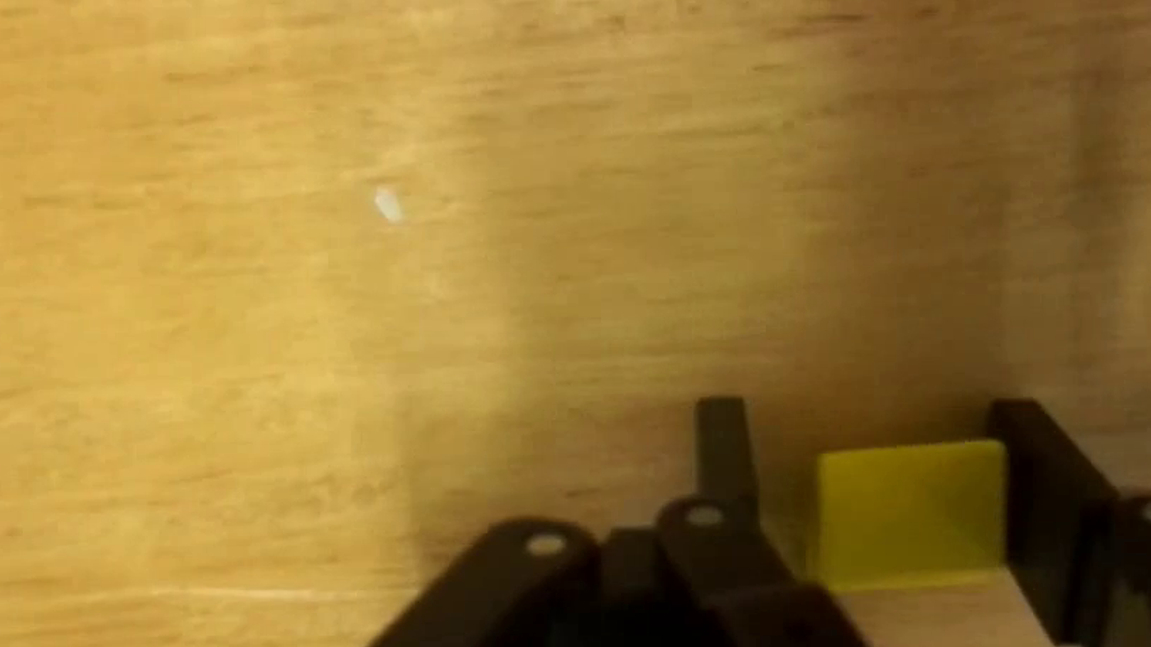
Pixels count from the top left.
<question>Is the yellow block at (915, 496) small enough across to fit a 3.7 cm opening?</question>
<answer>Yep</answer>
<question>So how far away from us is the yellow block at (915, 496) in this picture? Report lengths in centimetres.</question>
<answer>It's 15.3 cm away.</answer>
